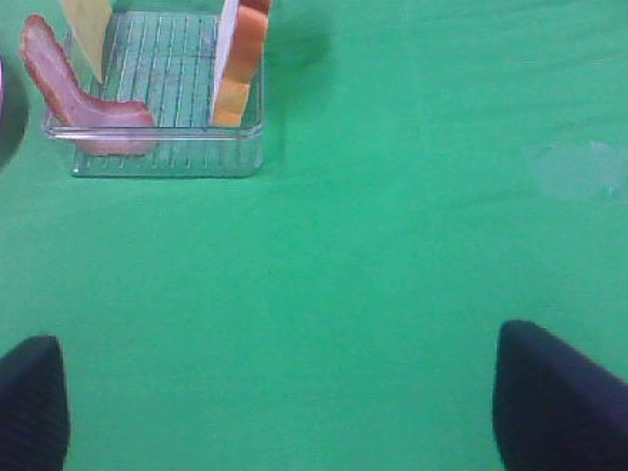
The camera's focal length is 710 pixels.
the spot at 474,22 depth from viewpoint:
55.8 centimeters
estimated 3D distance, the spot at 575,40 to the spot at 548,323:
25.4 centimeters
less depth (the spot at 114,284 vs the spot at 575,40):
the spot at 114,284
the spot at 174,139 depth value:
42.7 centimeters
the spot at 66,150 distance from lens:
44.0 centimeters
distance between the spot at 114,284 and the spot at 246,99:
14.8 centimeters
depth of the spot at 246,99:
46.0 centimeters
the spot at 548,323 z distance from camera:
40.4 centimeters
